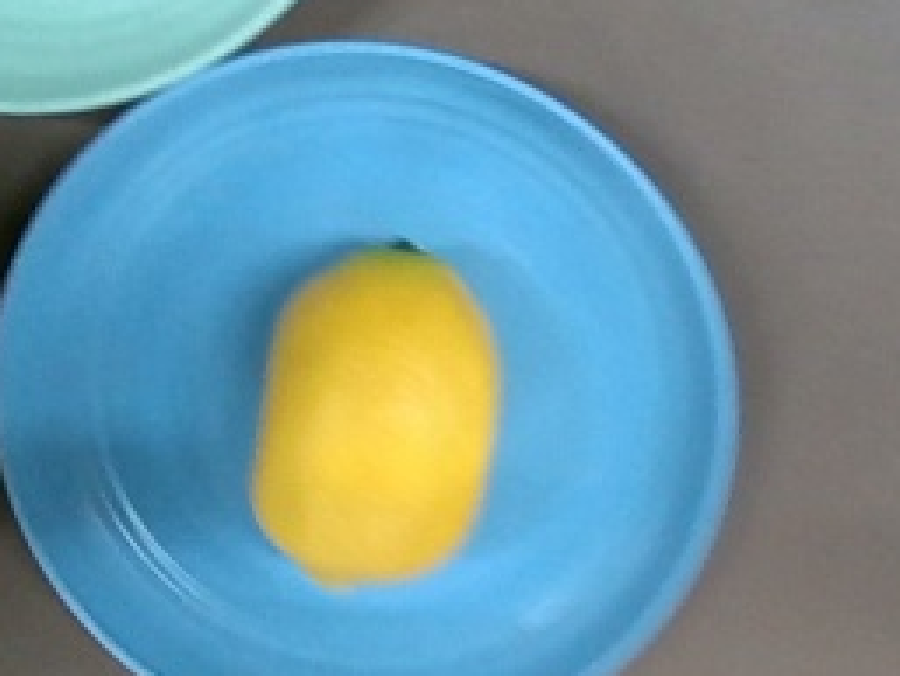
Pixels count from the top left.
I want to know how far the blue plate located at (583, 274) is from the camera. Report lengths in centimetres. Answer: Roughly 36.8cm.
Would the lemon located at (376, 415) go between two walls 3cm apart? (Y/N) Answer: N.
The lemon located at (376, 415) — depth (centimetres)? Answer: Roughly 32.4cm.
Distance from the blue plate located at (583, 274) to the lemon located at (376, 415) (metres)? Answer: Roughly 0.076m.
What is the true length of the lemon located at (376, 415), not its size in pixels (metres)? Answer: Roughly 0.084m.
